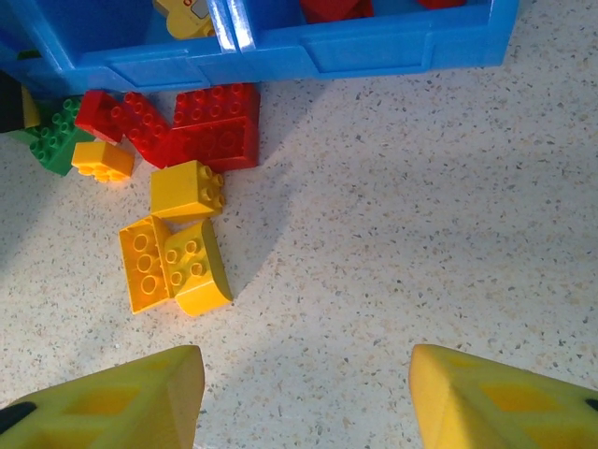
To push the yellow brick seen at (x=185, y=189) away from the small green lego seen at (x=52, y=150), which side of the yellow brick seen at (x=185, y=189) does my hand go on, left or right, from the camera's view?
Left
To keep clear of the small green lego seen at (x=52, y=150), which way should the gripper head, left or right, from the camera's view?
Right
For a narrow frame that holds only half the photo, left or right, which half should go in so the yellow brick seen at (x=185, y=189) is excluded?
Right
